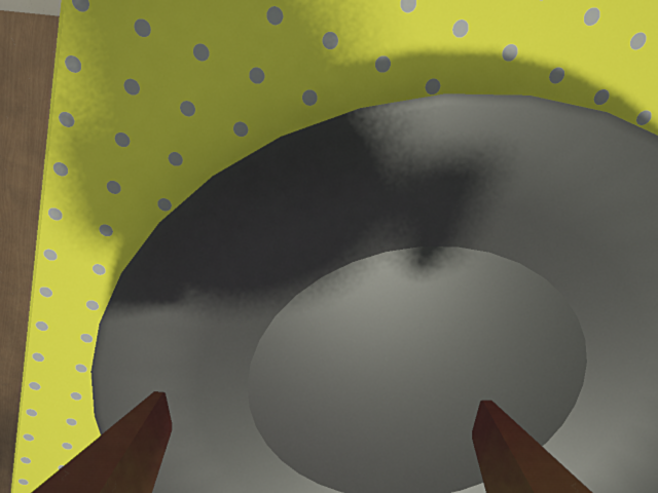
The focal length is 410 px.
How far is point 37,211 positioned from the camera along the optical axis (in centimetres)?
99.1

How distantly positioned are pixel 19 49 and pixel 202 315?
100.1 cm

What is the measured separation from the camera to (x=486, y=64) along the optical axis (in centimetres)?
12.3

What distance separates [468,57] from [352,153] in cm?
4.7

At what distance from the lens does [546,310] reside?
158mm

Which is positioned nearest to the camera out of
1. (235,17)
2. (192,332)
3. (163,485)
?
(235,17)

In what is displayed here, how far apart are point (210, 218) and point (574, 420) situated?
0.180 meters

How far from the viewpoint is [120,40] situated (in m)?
0.117

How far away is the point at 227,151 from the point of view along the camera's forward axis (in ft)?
0.434

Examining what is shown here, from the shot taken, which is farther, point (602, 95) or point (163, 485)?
point (163, 485)

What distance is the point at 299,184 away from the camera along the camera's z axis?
0.390ft

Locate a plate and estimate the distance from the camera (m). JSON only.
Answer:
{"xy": [401, 303], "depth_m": 0.155}

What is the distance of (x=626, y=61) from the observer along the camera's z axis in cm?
12.3

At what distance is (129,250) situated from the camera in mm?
147

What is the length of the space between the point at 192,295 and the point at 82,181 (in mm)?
52

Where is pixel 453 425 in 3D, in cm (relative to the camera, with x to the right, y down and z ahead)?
(5.6, 8.1, 18.6)

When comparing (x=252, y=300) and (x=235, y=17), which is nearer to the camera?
(x=235, y=17)

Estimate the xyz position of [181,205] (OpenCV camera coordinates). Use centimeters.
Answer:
(-4.1, -1.1, 11.6)
